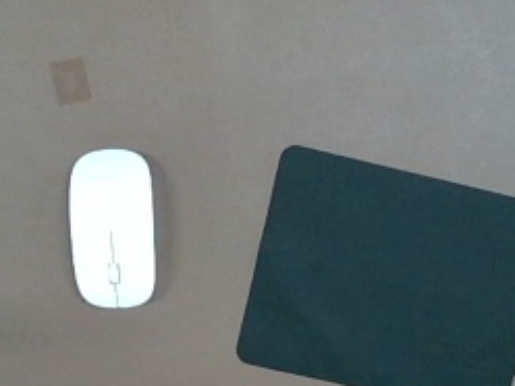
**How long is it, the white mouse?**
approx. 112 mm

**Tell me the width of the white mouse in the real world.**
approx. 57 mm

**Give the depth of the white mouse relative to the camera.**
approx. 569 mm

